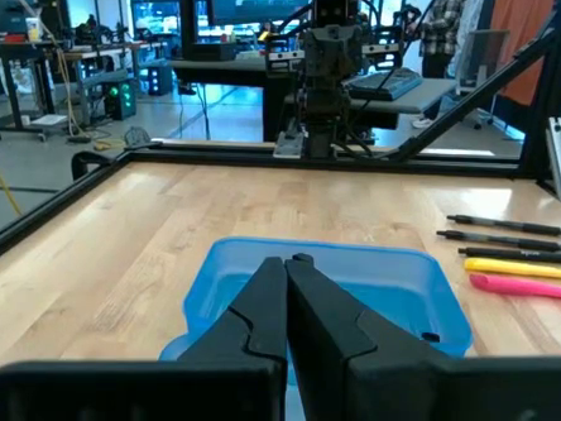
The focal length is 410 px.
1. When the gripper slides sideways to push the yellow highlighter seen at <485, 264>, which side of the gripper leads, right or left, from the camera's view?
right
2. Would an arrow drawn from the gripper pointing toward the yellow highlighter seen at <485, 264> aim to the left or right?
right
